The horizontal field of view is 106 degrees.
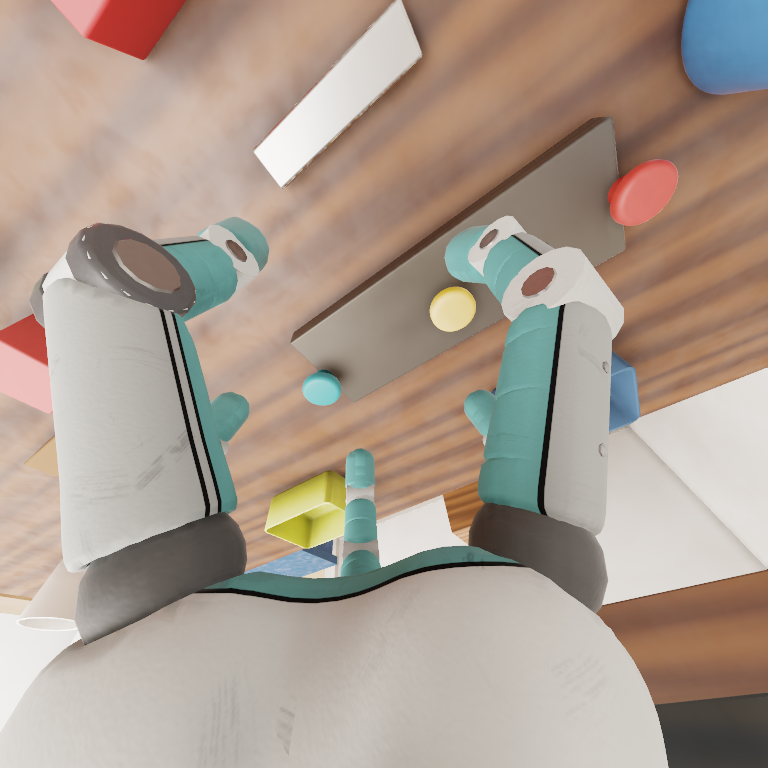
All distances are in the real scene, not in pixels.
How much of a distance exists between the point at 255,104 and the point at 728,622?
53.5 cm

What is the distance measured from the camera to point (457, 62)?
16.3cm

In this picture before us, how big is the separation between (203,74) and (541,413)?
0.243m

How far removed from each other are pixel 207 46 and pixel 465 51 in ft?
0.457

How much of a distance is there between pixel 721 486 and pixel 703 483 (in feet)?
0.451

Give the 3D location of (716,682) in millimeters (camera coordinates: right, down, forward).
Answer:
(274, 246, 238)

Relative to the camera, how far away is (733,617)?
0.828 ft

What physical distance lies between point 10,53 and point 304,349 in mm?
214

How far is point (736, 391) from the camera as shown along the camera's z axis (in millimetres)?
803

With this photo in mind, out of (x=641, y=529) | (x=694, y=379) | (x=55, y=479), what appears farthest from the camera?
(x=641, y=529)

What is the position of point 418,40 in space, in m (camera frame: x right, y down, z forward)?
(0.019, -0.187, 0.157)

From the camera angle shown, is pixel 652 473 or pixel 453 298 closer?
pixel 453 298

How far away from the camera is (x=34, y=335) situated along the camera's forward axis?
0.219 m

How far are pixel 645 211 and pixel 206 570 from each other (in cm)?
26.8

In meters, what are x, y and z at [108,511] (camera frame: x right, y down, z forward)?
(-0.033, 0.015, 0.035)

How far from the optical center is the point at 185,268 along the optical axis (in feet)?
0.197

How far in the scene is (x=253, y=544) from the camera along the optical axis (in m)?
0.535

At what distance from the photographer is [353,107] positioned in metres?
0.162

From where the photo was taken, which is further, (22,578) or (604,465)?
(22,578)

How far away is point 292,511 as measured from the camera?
0.386 metres

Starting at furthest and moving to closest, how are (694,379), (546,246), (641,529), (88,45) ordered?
(641,529) → (694,379) → (88,45) → (546,246)

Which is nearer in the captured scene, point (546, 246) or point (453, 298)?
point (546, 246)

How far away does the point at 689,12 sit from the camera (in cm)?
15.2
